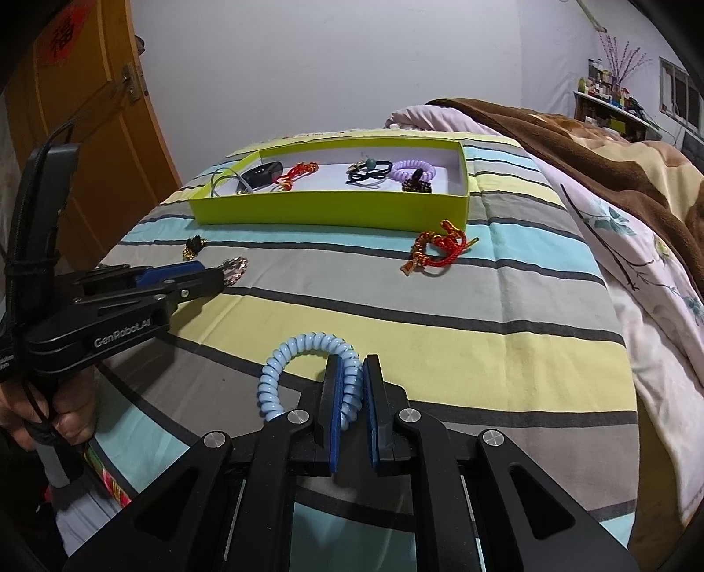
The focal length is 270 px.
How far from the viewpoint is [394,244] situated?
191mm

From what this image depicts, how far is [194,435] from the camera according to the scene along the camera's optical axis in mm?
109

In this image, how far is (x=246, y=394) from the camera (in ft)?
0.41

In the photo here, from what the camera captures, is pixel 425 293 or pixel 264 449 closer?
pixel 264 449

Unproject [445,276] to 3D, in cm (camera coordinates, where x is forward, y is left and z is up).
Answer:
(16.3, -6.0, 1.2)

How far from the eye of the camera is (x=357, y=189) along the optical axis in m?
0.26

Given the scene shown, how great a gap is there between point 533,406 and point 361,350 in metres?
0.09

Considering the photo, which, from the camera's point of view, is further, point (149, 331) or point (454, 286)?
point (454, 286)

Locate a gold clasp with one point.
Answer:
[440, 251]

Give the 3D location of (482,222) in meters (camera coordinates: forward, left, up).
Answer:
(0.195, -0.107, 0.059)

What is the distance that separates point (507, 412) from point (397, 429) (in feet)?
0.21

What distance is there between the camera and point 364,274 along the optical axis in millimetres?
175

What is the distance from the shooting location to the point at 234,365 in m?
0.14

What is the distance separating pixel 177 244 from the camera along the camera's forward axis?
0.25m

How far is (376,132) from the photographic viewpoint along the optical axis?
41.6 cm

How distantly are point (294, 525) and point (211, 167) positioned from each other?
0.58 meters

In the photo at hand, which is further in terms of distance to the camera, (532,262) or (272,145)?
(272,145)

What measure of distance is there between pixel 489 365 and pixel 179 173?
158.7 centimetres
